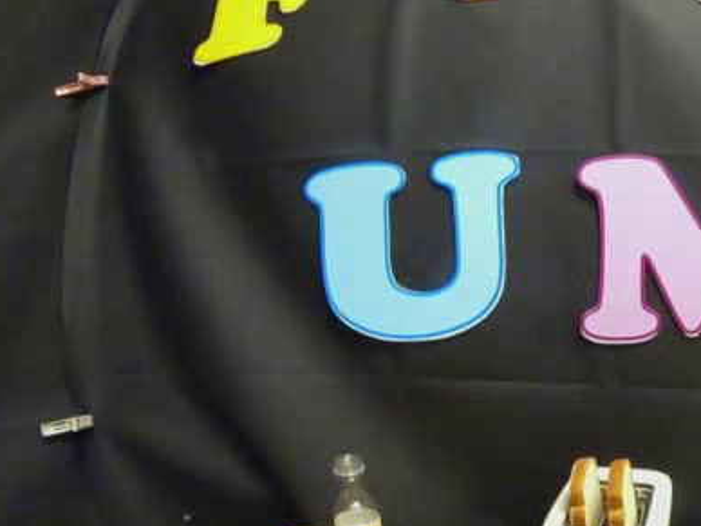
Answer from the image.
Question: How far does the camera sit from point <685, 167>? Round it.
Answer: 73 centimeters.

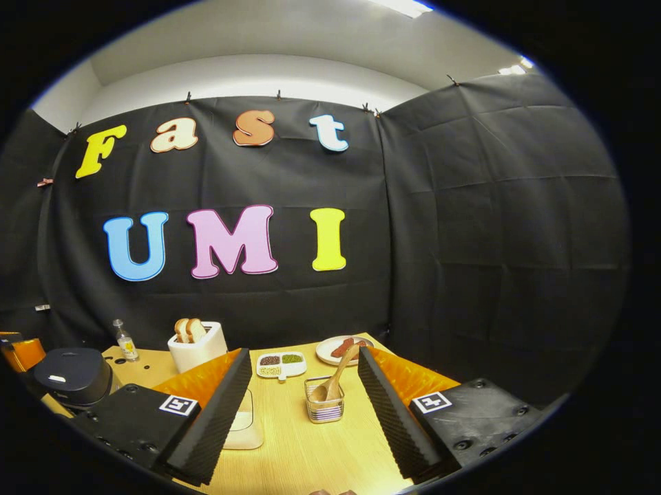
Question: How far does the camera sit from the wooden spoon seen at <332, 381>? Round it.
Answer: 38 centimeters.

